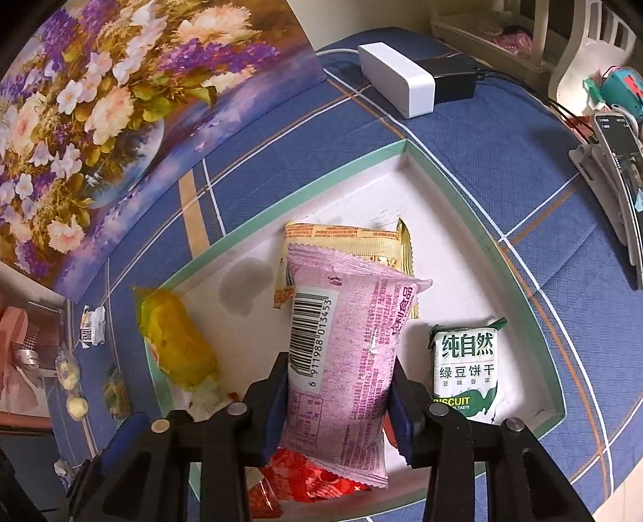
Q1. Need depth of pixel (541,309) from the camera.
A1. 5.5 in

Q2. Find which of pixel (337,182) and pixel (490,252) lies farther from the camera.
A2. pixel (337,182)

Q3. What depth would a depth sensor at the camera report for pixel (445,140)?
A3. 8.2 in

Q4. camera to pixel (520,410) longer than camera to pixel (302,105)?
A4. nope

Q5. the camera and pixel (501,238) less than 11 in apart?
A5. yep

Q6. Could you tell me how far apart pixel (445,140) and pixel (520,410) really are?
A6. 9.2 in

